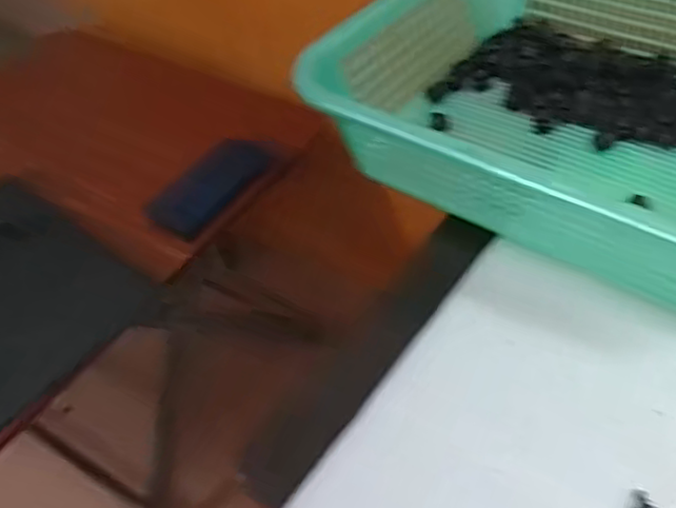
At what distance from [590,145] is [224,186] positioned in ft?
2.03

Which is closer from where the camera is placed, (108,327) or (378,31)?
(378,31)

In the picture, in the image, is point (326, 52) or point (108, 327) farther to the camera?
point (108, 327)

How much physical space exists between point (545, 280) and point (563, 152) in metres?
0.12

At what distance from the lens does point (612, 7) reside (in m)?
0.57

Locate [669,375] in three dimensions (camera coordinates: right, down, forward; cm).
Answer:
(19.5, 7.2, 39.7)

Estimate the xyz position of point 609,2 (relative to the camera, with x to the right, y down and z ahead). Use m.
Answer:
(0.239, -0.222, 0.570)

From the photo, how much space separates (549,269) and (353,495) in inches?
7.61

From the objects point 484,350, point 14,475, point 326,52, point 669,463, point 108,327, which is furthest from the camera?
point 14,475

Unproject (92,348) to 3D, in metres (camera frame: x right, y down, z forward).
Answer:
(-0.245, 0.092, 0.766)

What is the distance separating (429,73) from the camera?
602 mm

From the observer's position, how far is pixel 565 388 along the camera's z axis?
40.6cm

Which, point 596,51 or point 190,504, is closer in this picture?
point 596,51

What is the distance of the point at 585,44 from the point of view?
58.6cm

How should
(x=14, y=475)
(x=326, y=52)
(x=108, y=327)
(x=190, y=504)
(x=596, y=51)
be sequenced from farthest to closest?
(x=190, y=504)
(x=14, y=475)
(x=108, y=327)
(x=596, y=51)
(x=326, y=52)

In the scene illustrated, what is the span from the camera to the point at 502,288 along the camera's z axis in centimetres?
45.6

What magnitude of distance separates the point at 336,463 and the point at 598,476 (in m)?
0.14

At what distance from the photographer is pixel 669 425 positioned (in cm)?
37.8

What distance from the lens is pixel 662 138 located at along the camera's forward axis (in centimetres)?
50.7

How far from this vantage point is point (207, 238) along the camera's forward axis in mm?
878

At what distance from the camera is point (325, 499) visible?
0.39 meters

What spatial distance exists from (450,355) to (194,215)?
644 mm

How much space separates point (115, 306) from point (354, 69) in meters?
0.37
